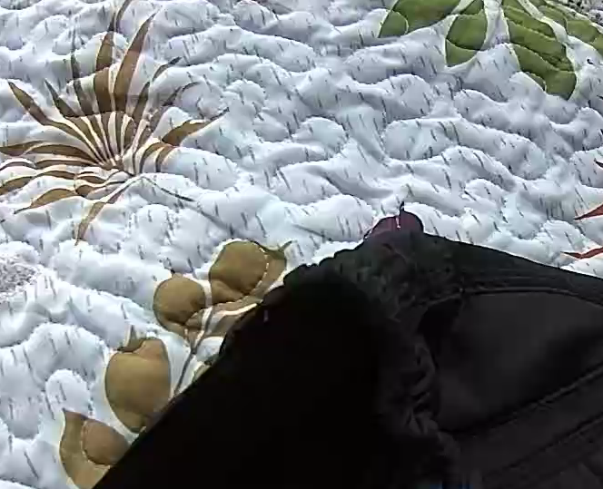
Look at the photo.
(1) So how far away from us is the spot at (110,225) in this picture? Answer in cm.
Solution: 18
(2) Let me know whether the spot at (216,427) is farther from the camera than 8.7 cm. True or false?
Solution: true
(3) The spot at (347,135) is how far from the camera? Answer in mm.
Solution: 207
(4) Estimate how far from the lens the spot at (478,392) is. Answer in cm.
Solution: 15
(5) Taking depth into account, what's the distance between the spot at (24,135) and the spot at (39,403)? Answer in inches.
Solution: 4
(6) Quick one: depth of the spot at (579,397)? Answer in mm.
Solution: 153
